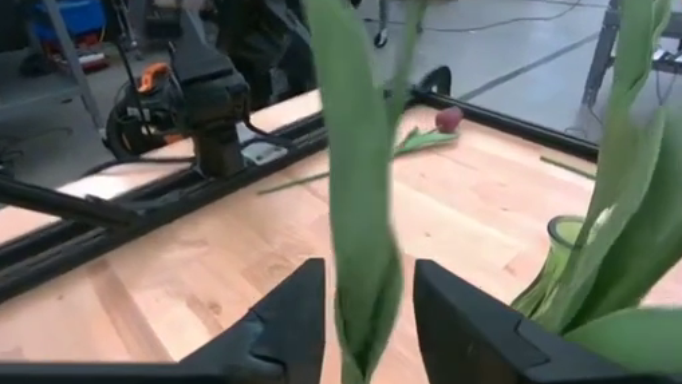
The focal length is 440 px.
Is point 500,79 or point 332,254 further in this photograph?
point 500,79

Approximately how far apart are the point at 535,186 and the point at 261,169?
1.141 feet

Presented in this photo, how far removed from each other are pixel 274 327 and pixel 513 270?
40.0cm

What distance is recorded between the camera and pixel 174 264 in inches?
17.71

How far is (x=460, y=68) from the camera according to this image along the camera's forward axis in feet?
10.637

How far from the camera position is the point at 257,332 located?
2.55 inches

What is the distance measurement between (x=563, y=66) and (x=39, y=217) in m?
3.449

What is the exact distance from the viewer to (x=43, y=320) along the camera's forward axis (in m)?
0.394

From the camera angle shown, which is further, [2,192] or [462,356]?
[2,192]

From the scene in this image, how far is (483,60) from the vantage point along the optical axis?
336.5 cm

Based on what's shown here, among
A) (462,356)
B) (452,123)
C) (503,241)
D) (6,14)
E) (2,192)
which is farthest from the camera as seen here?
(6,14)

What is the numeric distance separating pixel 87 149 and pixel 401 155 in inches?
89.96

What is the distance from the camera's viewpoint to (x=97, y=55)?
11.140ft

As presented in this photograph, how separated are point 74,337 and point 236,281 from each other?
0.491ft

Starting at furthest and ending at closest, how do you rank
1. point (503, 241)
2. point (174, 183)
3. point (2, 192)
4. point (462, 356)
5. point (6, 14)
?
1. point (6, 14)
2. point (174, 183)
3. point (503, 241)
4. point (2, 192)
5. point (462, 356)

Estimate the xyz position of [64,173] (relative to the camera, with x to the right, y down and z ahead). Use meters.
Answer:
(-1.399, -0.095, 2.141)

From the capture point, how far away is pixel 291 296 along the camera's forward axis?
79mm

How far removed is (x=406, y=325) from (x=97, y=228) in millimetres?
351

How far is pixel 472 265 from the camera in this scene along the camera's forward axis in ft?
1.409

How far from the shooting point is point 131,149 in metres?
1.626

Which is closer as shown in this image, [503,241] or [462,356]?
[462,356]

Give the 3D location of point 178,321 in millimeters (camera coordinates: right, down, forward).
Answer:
(-148, 118, 386)

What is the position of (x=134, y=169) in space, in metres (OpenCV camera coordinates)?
(-0.290, -0.032, 0.597)
